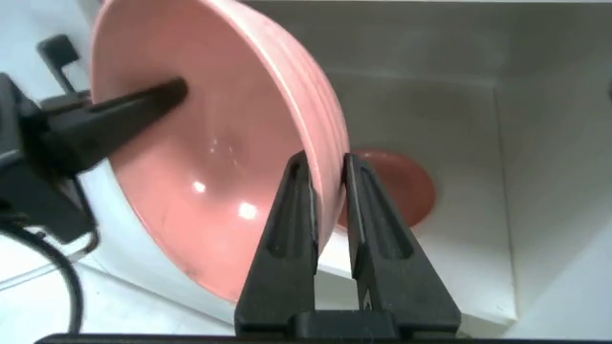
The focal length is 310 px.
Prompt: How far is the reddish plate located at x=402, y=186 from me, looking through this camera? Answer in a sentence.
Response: The estimated depth of the reddish plate located at x=402, y=186 from the camera is 460 millimetres.

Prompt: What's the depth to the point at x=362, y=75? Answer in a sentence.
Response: The point at x=362, y=75 sits 721 millimetres from the camera.

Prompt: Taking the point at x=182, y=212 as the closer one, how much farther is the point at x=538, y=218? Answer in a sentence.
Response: From the viewpoint, the point at x=538, y=218 is farther than the point at x=182, y=212 by approximately 134 millimetres.

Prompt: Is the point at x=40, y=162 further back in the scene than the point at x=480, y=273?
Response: No

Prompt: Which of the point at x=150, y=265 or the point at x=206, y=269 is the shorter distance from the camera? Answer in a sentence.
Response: For the point at x=150, y=265 versus the point at x=206, y=269, closer to the camera is the point at x=206, y=269.

